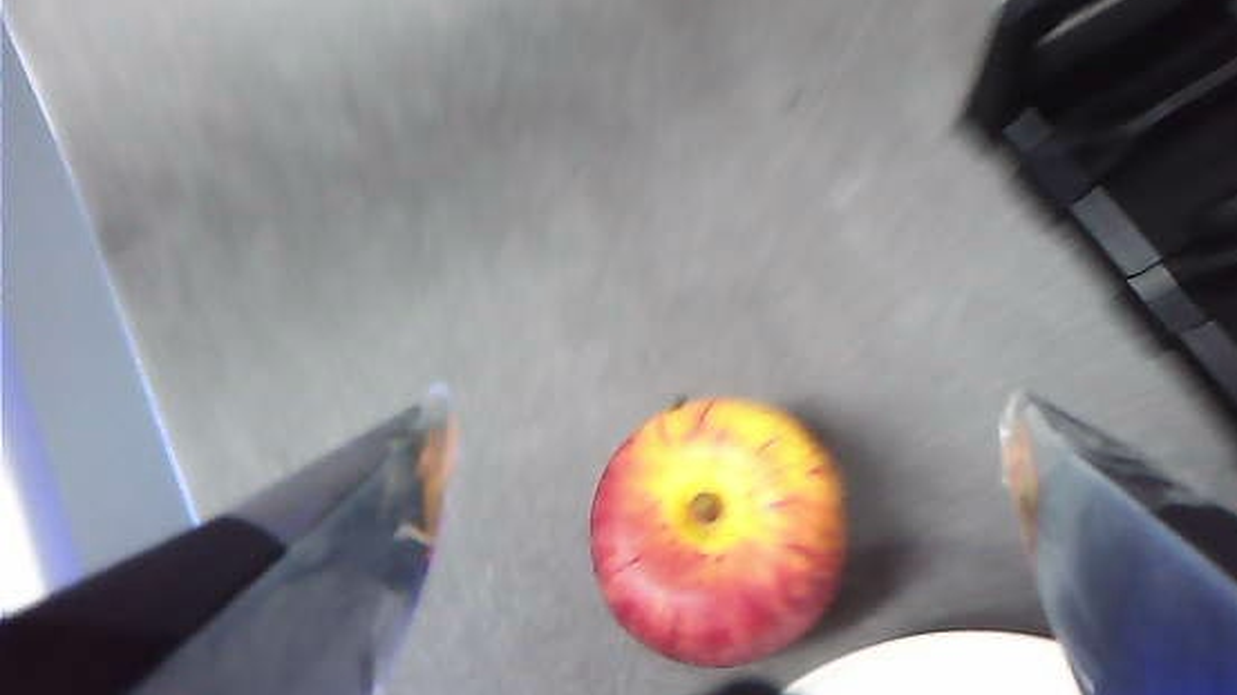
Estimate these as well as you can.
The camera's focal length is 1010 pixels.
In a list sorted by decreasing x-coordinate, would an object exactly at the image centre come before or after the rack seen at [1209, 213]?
after

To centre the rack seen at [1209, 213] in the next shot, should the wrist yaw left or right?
right

